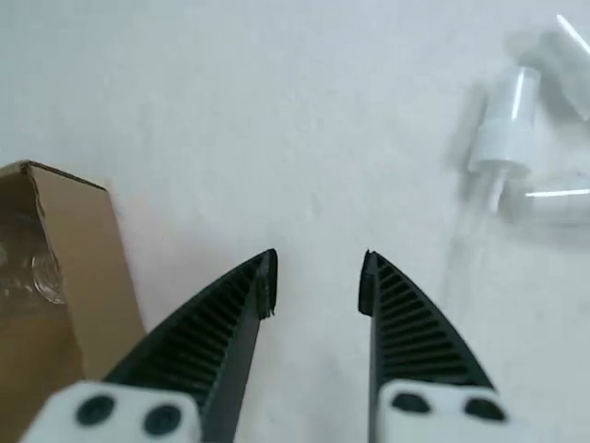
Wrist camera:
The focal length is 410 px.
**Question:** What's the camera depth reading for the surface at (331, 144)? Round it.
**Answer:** approximately 19 cm

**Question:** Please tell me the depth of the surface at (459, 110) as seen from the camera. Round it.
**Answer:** approximately 19 cm

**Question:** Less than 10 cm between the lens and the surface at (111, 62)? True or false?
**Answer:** false

